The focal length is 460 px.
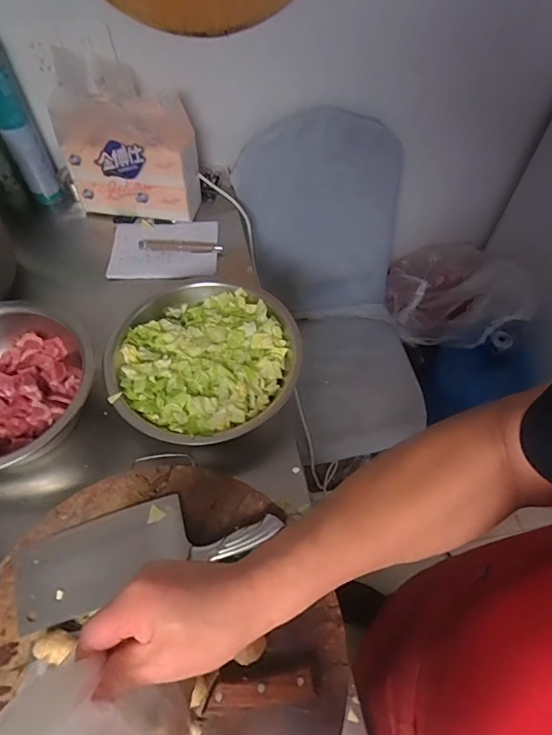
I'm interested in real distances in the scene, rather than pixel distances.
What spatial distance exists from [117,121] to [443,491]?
0.820 meters

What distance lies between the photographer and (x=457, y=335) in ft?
4.204

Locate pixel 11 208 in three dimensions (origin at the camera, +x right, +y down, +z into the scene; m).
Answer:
(-0.565, -0.339, 0.993)

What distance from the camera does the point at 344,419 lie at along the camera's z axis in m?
1.134

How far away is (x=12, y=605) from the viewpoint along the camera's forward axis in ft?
1.779

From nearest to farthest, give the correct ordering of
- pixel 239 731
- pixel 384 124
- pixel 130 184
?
pixel 239 731 < pixel 130 184 < pixel 384 124

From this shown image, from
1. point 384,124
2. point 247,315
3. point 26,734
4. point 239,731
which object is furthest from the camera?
point 384,124

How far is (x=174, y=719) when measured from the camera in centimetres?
40.1

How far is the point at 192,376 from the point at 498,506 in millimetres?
467

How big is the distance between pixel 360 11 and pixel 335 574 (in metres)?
0.842

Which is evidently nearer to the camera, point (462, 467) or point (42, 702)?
point (42, 702)

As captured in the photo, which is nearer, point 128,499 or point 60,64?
point 128,499

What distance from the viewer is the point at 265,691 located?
48.5cm

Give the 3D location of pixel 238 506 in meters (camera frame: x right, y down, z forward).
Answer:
(-0.049, 0.181, 0.603)

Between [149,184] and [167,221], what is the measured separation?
0.085 meters

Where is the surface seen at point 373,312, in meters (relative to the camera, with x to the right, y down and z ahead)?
(0.284, -0.159, 1.352)

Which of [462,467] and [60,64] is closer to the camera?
[462,467]

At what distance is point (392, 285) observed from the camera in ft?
4.506

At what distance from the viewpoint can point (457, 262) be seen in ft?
4.714

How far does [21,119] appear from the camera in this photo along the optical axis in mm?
885

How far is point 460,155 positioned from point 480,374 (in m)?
0.570

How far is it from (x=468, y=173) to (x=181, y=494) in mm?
1098

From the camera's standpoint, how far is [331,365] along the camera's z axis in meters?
1.233
